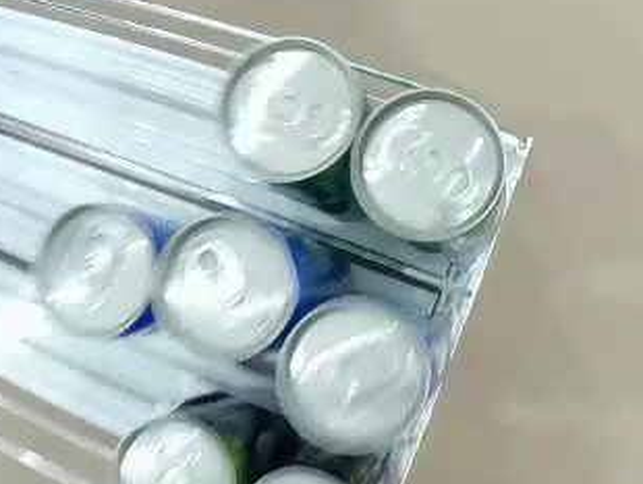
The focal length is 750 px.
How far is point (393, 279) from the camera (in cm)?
38.4
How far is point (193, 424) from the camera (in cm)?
27.6
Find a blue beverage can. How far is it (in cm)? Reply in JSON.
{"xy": [239, 281], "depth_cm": 25.4}
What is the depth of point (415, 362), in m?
0.251
